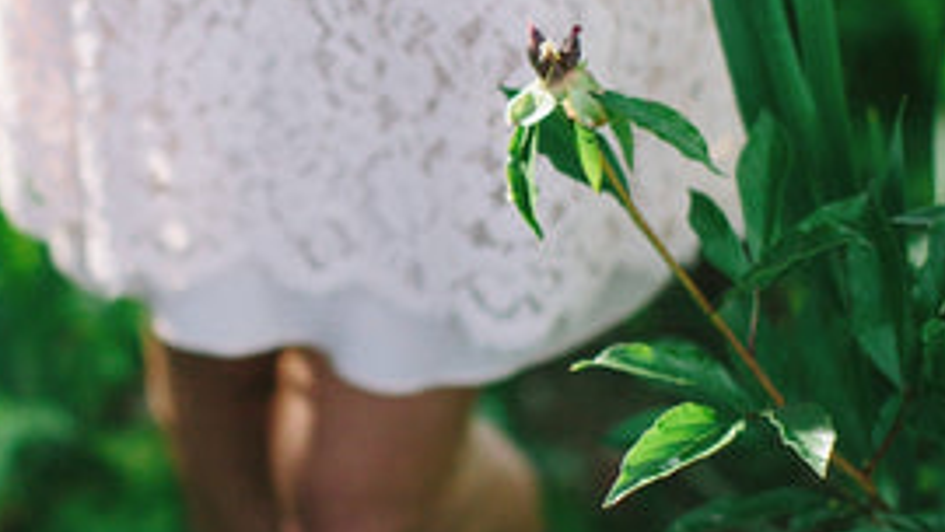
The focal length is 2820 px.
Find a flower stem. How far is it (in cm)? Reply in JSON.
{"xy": [722, 323], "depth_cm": 111.9}
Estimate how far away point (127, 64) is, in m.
1.339
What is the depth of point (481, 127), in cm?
129.3
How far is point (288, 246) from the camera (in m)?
1.345
